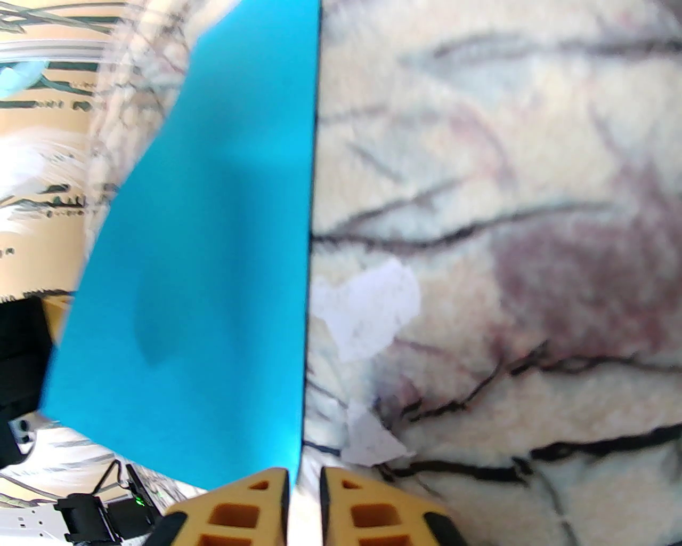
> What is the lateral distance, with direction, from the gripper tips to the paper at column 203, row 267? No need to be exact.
4 centimeters to the left.
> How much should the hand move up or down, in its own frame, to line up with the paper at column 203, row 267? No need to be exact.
3 centimeters up.
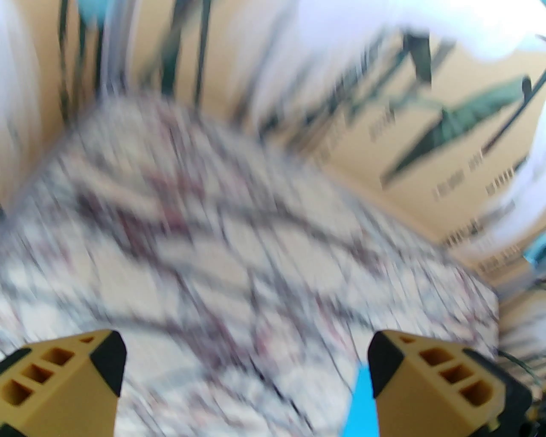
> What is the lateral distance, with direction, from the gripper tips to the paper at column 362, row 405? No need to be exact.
17 centimeters to the right.
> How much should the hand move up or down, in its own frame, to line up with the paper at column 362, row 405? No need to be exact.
31 centimeters down.
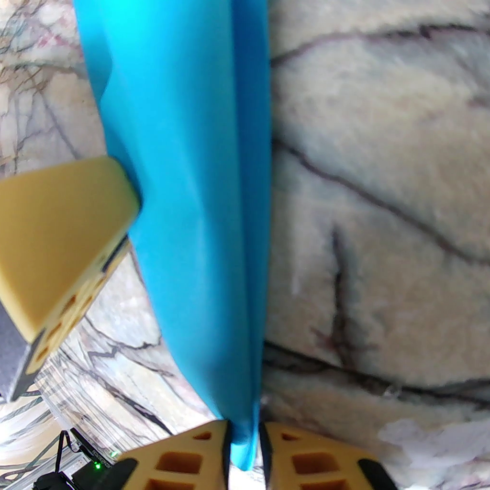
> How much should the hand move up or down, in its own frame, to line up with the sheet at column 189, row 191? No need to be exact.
7 centimeters up.
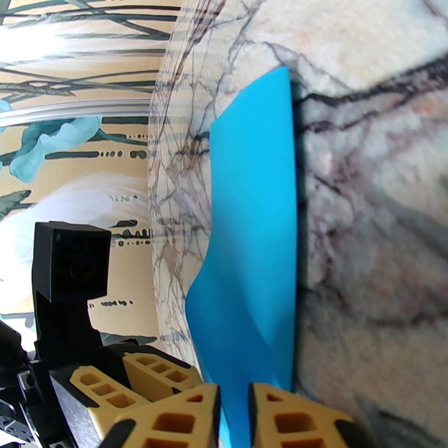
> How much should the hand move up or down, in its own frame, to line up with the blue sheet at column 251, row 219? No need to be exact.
3 centimeters up.
